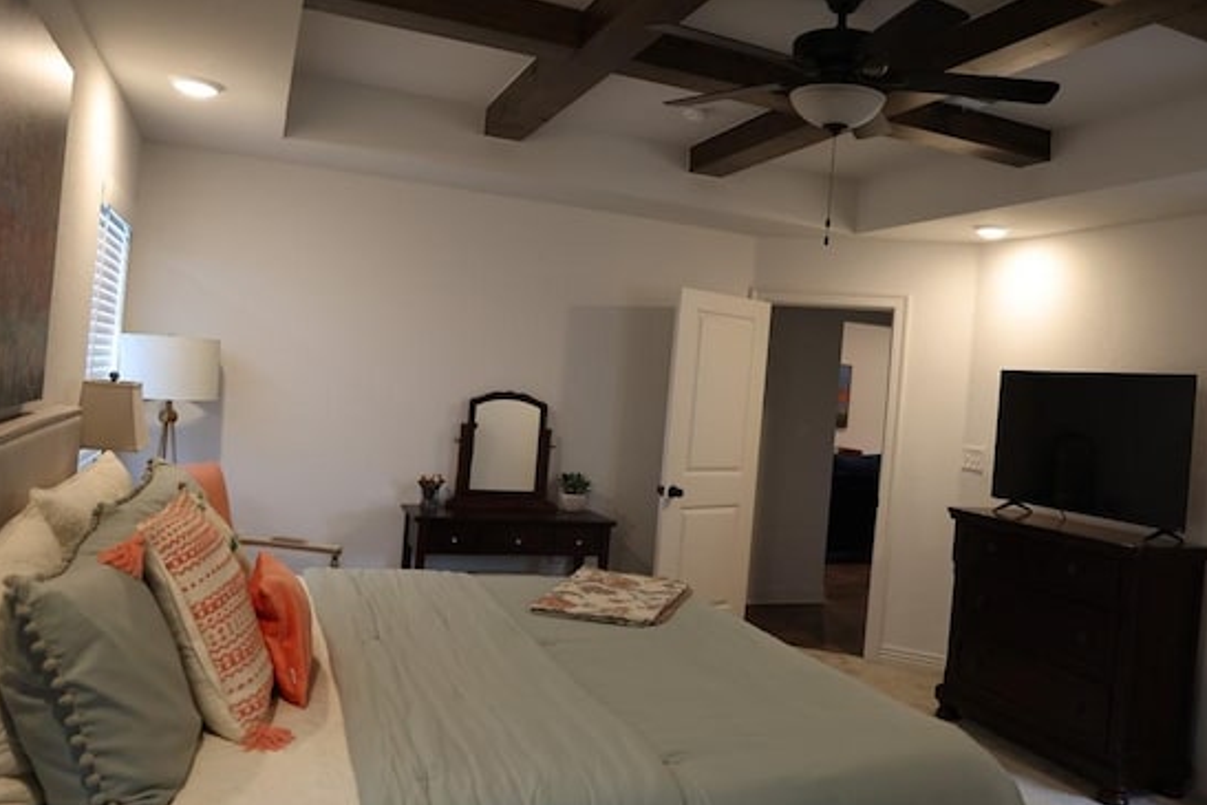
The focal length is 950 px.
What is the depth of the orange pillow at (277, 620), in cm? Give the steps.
Edge pixels: (263, 552), (305, 706)
Physical size ≈ 35.8 cm
Size in pixels = √((305 - 263)² + (706 - 552)²) = 160 px
Distance = focal length × physical size / size in pixels = 950 × 35.8 / 160 = 212.6 cm
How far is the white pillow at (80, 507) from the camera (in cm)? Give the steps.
Edge pixels: (46, 524), (125, 466)
Physical size ≈ 21.8 cm
Size in pixels = √((125 - 46)² + (524 - 466)²) = 98 px
Distance = focal length × physical size / size in pixels = 950 × 21.8 / 98 = 211.3 cm
